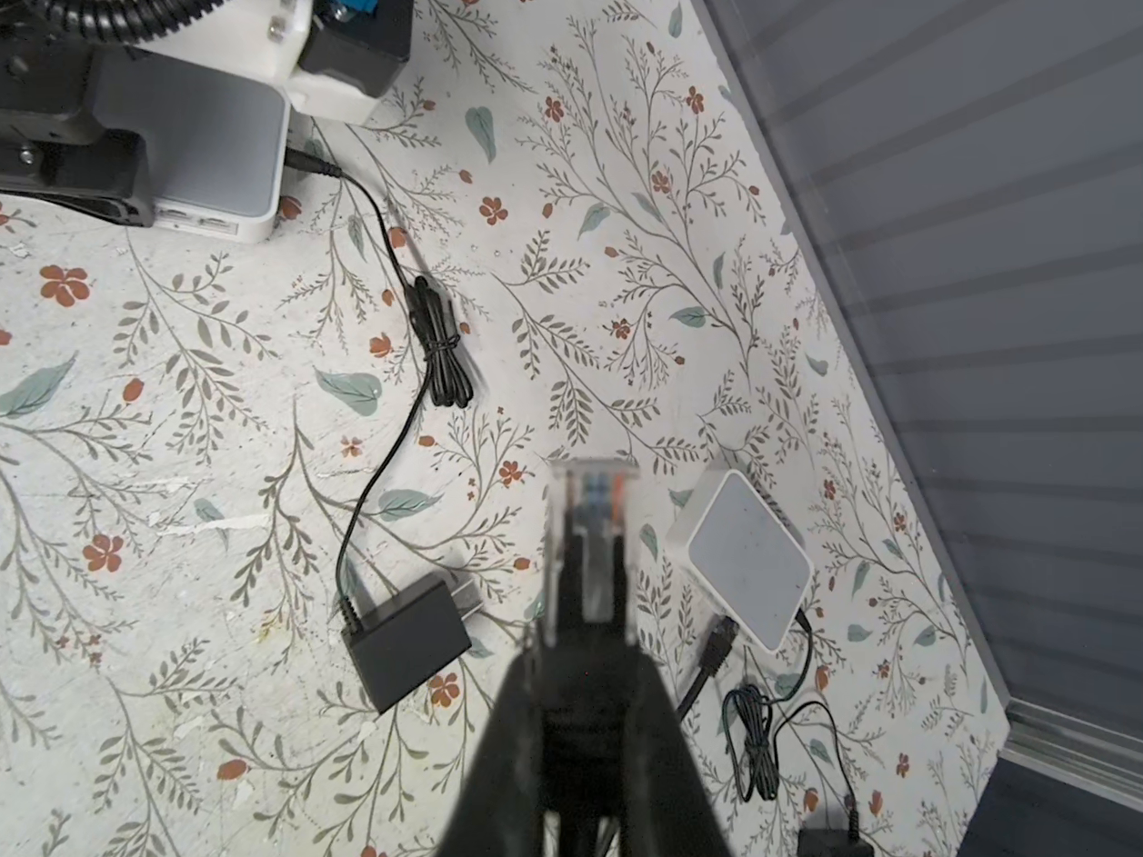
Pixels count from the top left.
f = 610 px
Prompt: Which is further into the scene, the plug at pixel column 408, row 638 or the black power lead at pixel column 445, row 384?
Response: The black power lead

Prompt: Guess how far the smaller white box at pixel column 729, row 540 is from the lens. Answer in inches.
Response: 15.6 inches

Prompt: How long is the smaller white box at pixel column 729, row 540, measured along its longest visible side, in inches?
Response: 4.3 inches

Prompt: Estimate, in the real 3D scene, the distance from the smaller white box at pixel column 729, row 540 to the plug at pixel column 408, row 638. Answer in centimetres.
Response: 20.7 centimetres

